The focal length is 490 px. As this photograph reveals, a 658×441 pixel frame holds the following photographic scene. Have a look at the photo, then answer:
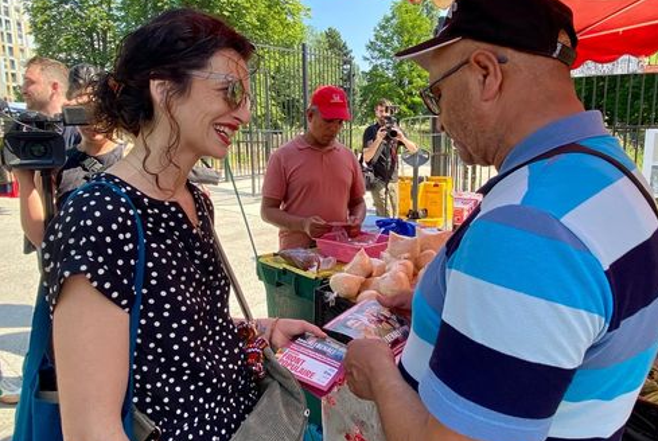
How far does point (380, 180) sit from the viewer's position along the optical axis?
302 inches

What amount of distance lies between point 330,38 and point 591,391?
218ft

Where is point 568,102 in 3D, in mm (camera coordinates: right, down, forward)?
(532, -262, 1068)

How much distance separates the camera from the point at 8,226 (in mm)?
8804

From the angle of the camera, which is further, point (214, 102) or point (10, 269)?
point (10, 269)

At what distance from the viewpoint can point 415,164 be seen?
12.3 ft

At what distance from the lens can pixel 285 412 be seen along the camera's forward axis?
4.69ft

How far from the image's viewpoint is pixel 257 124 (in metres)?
11.1

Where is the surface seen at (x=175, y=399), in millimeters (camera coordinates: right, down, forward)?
(-357, 416, 1158)

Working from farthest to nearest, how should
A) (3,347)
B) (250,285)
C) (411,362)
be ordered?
(250,285) → (3,347) → (411,362)

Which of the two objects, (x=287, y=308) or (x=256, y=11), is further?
(x=256, y=11)

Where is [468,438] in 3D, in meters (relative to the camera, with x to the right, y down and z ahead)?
(0.24, 0.37, 0.84)

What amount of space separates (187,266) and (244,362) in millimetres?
393

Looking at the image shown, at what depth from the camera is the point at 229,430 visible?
127cm

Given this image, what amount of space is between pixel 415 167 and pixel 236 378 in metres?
2.72

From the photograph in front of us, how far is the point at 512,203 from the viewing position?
0.85 m

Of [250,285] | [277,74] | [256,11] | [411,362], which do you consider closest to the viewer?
[411,362]

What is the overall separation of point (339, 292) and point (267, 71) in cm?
898

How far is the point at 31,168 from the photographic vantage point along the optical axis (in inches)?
68.9

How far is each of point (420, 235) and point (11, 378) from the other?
3.24 meters

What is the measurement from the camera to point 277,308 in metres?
2.88

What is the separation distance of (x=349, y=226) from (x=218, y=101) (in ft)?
6.27

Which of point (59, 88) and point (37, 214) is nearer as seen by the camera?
point (37, 214)
